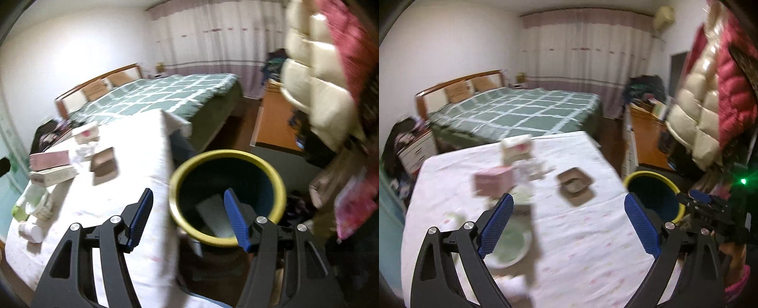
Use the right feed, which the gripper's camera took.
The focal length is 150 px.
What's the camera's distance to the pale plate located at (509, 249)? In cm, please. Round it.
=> About 17cm
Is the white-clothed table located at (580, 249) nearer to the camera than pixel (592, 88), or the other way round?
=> The white-clothed table located at (580, 249)
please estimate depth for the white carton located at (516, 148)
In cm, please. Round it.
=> About 38cm
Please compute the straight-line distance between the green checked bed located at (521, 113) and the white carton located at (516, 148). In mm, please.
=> About 1062mm
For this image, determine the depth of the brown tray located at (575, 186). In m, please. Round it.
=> About 0.32m
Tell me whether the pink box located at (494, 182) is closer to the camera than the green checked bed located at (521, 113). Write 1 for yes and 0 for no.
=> 1
